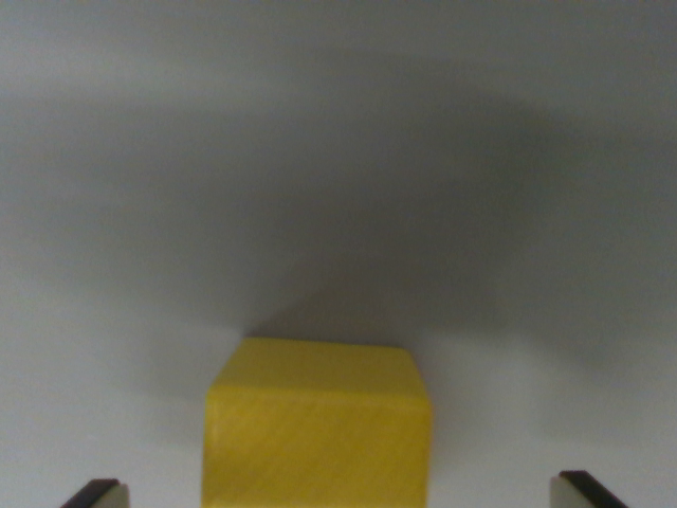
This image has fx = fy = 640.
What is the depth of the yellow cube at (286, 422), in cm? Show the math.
Physical size ≈ 4.4 cm
Endpoints: (204, 422), (431, 422)
Size in the image = 431 - 204 = 227 px
Distance from the camera = focal length · physical size / size in the image = 640 · 4.4 / 227 = 12.4 cm
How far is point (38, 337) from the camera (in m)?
0.165
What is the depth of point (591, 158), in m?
0.161
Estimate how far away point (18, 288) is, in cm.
16.4
